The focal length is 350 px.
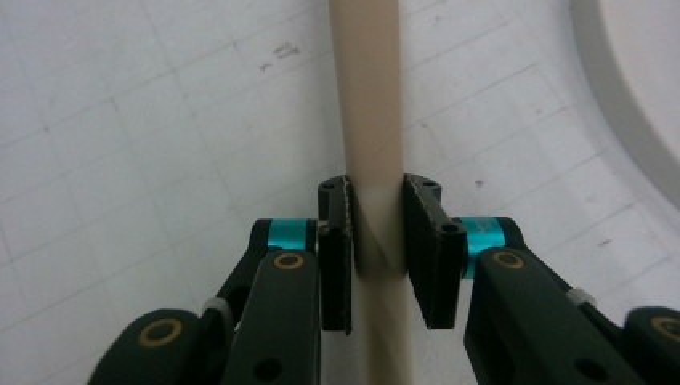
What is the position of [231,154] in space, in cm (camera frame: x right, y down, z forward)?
(-3.6, -1.2, 11.6)

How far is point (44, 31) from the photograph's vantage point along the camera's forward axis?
0.127 metres

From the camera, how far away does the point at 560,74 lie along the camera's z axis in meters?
0.123

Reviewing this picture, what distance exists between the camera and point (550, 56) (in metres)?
0.125

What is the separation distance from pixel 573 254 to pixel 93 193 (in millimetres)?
156

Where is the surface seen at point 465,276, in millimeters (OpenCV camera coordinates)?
(27, 18, 75)

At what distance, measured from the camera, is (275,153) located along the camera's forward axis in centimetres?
11.6

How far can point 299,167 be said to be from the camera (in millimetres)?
115

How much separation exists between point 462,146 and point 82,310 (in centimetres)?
13.1

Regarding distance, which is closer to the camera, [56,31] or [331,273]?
[331,273]

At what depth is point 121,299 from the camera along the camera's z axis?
10.6cm

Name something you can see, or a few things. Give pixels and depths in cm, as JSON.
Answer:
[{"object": "slotted spoon", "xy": [369, 97], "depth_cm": 8.7}]

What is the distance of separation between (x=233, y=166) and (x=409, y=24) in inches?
3.21

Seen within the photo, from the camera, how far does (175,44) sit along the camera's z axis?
126 millimetres

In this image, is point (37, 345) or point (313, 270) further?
point (37, 345)

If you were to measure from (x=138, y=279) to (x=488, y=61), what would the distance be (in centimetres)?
13.8

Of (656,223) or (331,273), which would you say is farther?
(656,223)

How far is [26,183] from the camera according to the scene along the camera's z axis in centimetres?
11.4
